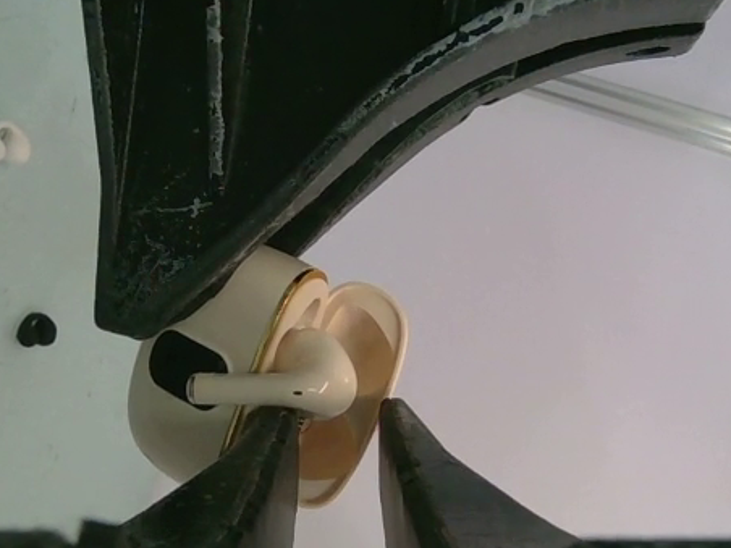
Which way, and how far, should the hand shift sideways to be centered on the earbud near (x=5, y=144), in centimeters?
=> left by 17.3 centimeters
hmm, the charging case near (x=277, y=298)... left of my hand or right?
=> left
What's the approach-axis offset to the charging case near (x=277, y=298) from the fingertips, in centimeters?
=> 0.6 centimeters
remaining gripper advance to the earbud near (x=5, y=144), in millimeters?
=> 221 millimeters
